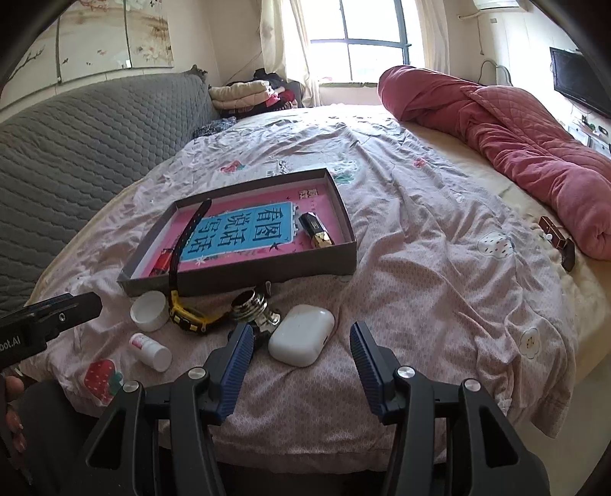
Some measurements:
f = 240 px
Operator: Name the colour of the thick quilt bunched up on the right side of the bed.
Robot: Pinkish red
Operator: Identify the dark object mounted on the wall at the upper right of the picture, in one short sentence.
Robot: It is a flat-screen television.
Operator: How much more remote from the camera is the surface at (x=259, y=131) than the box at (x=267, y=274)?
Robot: I'd say 629 millimetres.
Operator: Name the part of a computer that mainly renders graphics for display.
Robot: The GPU (graphics card)
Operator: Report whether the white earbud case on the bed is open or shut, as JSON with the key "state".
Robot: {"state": "shut"}
